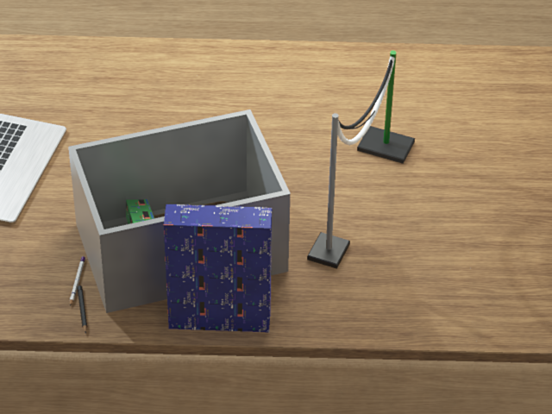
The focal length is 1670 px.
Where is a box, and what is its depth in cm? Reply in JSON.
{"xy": [218, 267], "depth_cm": 316.2}
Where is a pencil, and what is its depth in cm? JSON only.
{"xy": [82, 308], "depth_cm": 331.3}
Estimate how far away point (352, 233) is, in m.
3.485
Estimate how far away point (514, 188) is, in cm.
358.8
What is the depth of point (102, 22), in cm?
540.3
